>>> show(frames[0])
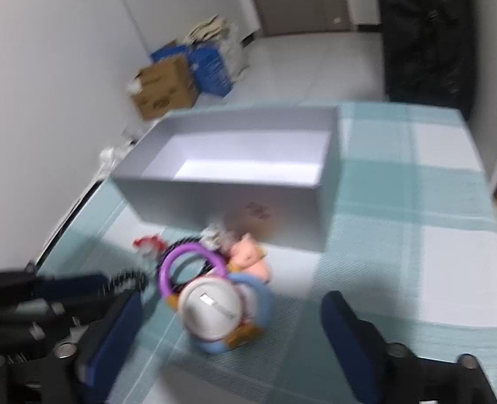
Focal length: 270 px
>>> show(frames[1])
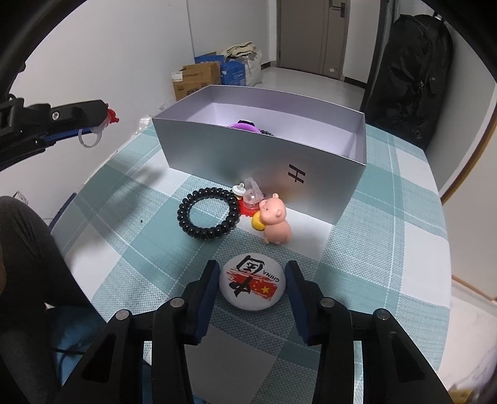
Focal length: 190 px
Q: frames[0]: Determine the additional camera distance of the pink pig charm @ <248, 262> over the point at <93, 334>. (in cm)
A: Compared with the point at <93, 334>, the pink pig charm @ <248, 262> is farther from the lens by 10.4 cm.
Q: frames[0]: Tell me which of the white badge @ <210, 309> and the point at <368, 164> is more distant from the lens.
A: Looking at the white badge @ <210, 309> and the point at <368, 164>, the one further back is the point at <368, 164>.
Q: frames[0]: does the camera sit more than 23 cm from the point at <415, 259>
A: No.
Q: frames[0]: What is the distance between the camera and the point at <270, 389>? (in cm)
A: The point at <270, 389> is at a depth of 12.9 cm.
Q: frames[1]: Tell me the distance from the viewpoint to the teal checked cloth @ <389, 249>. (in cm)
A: Looking through the camera, the teal checked cloth @ <389, 249> is about 13.0 cm away.
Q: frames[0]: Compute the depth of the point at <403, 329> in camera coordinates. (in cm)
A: Seen from the camera, the point at <403, 329> lies at a depth of 13.1 cm.
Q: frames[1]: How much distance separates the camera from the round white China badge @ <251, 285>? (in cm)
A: The round white China badge @ <251, 285> sits 11.1 cm from the camera.
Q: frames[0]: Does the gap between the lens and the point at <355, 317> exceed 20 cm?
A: No.
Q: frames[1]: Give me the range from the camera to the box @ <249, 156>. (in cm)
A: Seen from the camera, the box @ <249, 156> lies at a depth of 13.2 cm.
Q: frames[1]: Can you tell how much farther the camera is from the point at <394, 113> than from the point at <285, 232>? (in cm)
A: The point at <394, 113> is more remote from the camera than the point at <285, 232> by 16.9 cm.
